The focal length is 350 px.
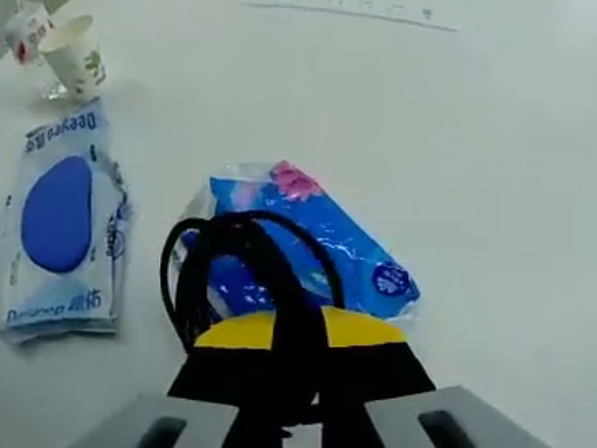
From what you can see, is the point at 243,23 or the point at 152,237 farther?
the point at 243,23

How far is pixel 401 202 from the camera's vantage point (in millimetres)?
240

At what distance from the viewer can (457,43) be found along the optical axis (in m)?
0.34

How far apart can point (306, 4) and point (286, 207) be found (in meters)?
0.33

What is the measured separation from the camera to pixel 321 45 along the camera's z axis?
1.115 feet

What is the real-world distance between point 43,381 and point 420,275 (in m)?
0.27

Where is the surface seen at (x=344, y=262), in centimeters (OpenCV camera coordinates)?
(2.6, 2.2, 20.1)

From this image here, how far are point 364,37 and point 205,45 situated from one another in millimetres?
184

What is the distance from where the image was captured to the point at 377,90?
11.80 inches

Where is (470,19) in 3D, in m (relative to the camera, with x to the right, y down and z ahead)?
(0.234, -0.264, 0.368)

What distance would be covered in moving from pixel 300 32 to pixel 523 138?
0.27 metres

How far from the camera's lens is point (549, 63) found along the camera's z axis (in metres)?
0.32

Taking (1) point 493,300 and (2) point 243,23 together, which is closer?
(1) point 493,300

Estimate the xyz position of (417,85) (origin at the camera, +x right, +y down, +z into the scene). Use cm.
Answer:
(11.5, -12.9, 30.0)

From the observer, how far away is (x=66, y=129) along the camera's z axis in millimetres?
275

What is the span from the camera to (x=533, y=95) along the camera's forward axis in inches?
11.39

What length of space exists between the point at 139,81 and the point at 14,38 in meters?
0.16

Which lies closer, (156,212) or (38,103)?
(156,212)

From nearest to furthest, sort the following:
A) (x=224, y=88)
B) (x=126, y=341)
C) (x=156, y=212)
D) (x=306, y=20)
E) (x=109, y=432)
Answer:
(x=109, y=432)
(x=126, y=341)
(x=156, y=212)
(x=224, y=88)
(x=306, y=20)

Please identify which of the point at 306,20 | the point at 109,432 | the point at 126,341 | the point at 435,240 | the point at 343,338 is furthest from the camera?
the point at 306,20

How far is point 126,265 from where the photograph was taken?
224 millimetres

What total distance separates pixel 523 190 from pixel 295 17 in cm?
32.7

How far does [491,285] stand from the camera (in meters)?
0.20
